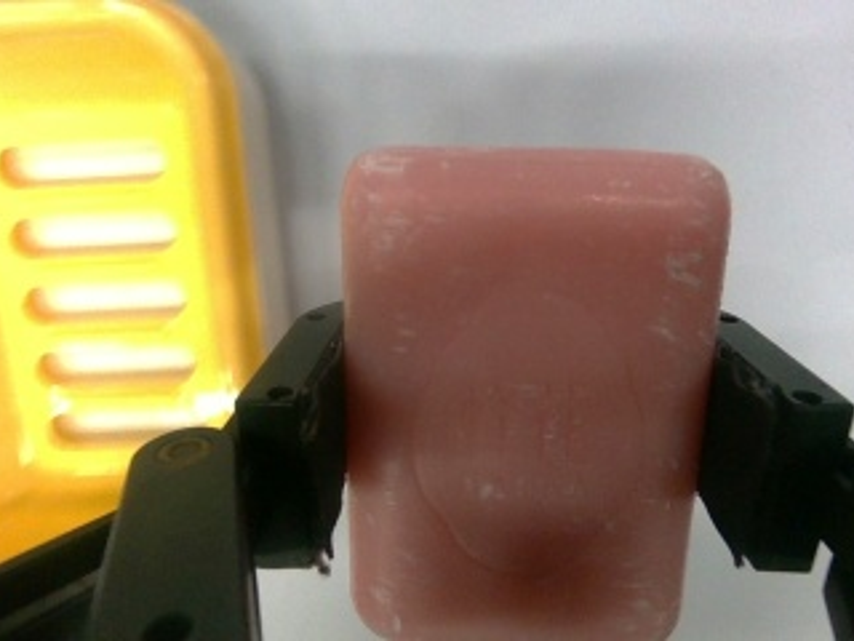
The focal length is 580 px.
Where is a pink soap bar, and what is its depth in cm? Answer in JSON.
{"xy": [532, 257], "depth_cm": 7.4}
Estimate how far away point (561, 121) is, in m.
0.143
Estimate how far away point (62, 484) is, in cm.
14.7
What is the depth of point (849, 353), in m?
0.157
